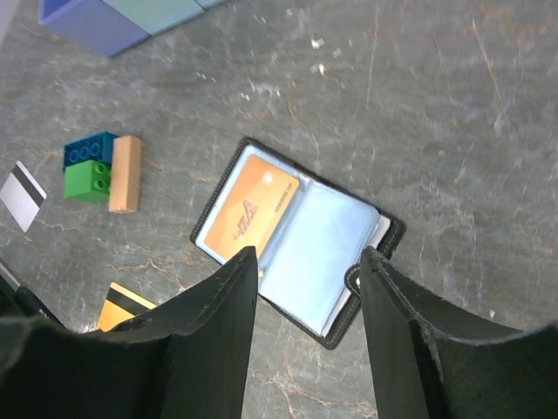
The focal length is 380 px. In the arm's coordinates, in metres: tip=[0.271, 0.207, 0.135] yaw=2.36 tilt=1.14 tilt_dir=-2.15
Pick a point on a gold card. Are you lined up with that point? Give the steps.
Gold card: at (263, 188)
Where the gripper would land, going straight down: (381, 270)
Offset right in the picture ≈ -0.090 m
Offset up in the picture ≈ 0.067 m
Picture right, in the arm's axes = (cos(yaw), sin(yaw)) = (cos(2.36), sin(2.36)) = (-0.710, 0.704)
Picture up, in the arm's axes = (-sin(yaw), cos(yaw)) = (-0.704, -0.710)
Move = offset right × picture right + offset up × picture up = -0.090 × (-0.710, 0.704) + 0.067 × (-0.704, -0.710) = (0.017, -0.111) m
New position = tip + move = (0.271, 0.207) + (0.017, -0.111) = (0.288, 0.096) m
Length of the move = √(0.017² + (-0.111)²) = 0.112 m
Lined up (within 0.02 m)? 0.112 ≥ 0.02, so no
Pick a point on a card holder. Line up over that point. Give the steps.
Card holder: at (330, 340)
Where the gripper would land, going straight down: (381, 270)
Offset right in the picture ≈ -0.037 m
Offset up in the picture ≈ -0.048 m
Picture right, in the arm's axes = (cos(yaw), sin(yaw)) = (cos(2.36), sin(2.36)) = (-0.710, 0.704)
Picture up, in the arm's axes = (-sin(yaw), cos(yaw)) = (-0.704, -0.710)
Move = offset right × picture right + offset up × picture up = -0.037 × (-0.710, 0.704) + (-0.048) × (-0.704, -0.710) = (0.060, 0.008) m
New position = tip + move = (0.271, 0.207) + (0.060, 0.008) = (0.331, 0.215) m
Length of the move = √(0.060² + 0.008²) = 0.061 m
Lined up already (within 0.02 m)? 0.061 ≥ 0.02, so no
